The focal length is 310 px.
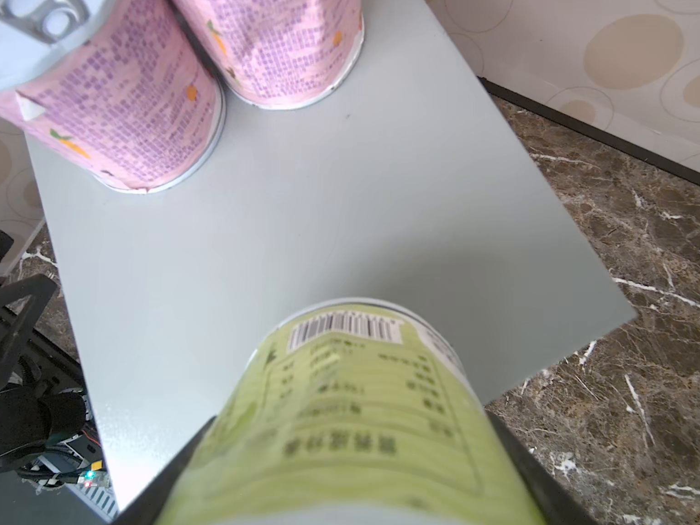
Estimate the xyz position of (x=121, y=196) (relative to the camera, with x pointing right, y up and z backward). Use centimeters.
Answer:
(-10.7, 2.9, -14.4)

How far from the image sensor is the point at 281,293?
12.8 cm

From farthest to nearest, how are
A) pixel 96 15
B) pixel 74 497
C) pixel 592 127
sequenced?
pixel 592 127 > pixel 74 497 > pixel 96 15

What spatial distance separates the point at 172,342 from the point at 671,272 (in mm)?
630

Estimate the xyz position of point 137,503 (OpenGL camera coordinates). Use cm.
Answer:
(-4.4, -4.7, -6.5)

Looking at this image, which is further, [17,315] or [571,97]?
[571,97]

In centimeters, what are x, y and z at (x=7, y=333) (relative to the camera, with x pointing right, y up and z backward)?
(-25.7, -4.9, -23.3)

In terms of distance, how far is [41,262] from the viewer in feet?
1.763

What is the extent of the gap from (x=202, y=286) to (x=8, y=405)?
43.6 centimetres

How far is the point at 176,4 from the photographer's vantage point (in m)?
0.109

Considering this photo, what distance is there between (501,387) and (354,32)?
5.90 inches

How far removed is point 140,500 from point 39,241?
70.1 cm

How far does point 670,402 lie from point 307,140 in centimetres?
57.9

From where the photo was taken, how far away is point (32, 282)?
0.235 metres

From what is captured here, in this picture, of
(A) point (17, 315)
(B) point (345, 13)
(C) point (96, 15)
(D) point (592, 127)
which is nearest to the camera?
(C) point (96, 15)

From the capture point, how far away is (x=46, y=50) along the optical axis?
0.086 m

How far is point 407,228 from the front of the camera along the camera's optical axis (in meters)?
0.129

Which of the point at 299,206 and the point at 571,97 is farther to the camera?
the point at 571,97

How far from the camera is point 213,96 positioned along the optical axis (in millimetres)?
140

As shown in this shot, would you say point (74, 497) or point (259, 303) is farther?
point (74, 497)

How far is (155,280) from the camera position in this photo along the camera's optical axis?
5.28 inches

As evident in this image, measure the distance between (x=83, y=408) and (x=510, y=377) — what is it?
0.591m

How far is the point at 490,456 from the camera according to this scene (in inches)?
2.45
